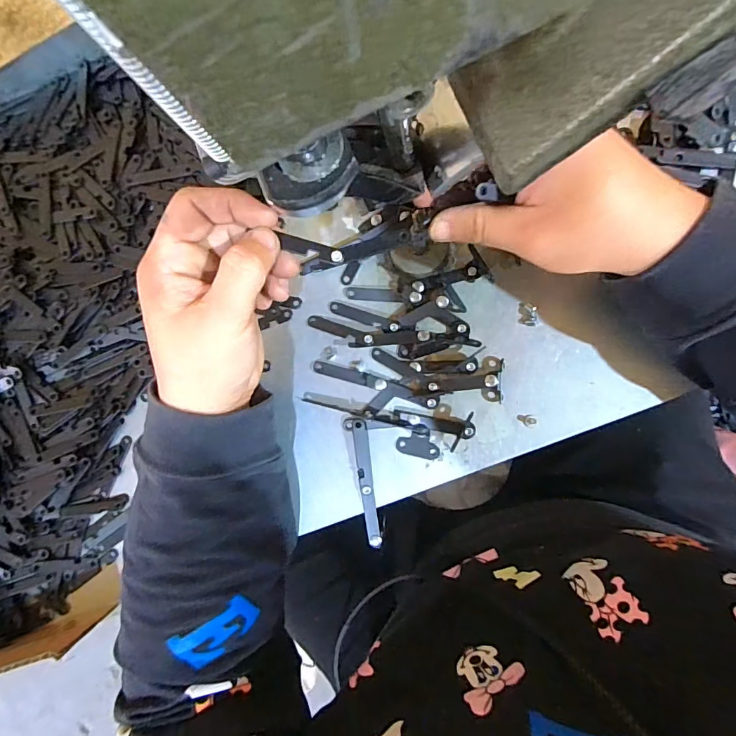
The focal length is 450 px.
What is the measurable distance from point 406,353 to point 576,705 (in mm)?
211

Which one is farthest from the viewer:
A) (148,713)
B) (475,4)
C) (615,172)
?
(148,713)

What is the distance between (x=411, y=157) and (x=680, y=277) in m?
0.140

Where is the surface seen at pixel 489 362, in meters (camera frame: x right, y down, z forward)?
(0.081, -0.004, 0.302)

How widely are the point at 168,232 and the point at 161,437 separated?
0.105 meters

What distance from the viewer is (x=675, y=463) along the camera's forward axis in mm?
433

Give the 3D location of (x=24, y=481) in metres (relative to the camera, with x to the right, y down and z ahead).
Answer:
(-0.260, 0.086, 0.342)

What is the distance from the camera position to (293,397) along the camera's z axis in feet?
1.059

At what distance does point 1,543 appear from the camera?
1.131 ft

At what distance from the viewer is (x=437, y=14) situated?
0.069m

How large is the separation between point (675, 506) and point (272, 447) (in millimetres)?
389

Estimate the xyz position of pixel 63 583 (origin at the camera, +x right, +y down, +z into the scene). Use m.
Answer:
(-0.233, 0.165, 0.346)

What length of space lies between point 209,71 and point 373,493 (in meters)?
0.281

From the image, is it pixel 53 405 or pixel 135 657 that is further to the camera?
pixel 53 405

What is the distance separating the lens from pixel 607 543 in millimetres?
329

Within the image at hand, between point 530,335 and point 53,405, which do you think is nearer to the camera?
point 530,335

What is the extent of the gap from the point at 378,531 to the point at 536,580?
114 mm

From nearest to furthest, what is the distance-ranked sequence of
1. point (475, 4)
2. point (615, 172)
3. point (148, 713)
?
point (475, 4), point (615, 172), point (148, 713)

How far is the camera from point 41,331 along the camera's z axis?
34.0 cm

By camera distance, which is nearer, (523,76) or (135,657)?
(523,76)

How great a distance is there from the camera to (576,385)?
0.954 ft

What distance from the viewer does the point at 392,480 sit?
0.311 metres

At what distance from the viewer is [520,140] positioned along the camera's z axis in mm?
143
